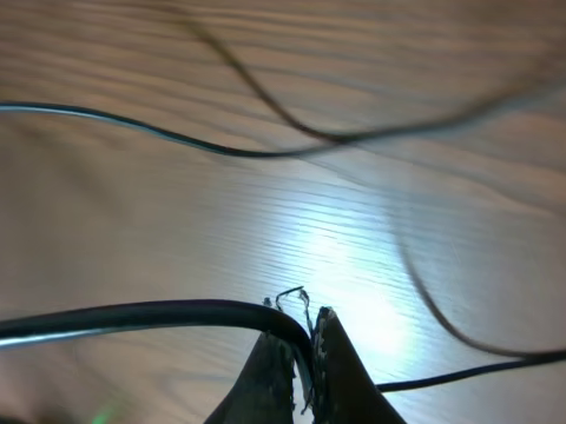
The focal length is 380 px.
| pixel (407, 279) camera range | 23.6 centimeters |
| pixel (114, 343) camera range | 36.4 centimeters |
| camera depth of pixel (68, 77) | 27.3 centimeters |
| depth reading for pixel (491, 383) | 24.1 centimeters |
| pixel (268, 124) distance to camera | 23.3 centimeters |
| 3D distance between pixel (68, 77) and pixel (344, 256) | 22.9 centimeters |
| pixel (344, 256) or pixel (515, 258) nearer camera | Pixel (515, 258) |
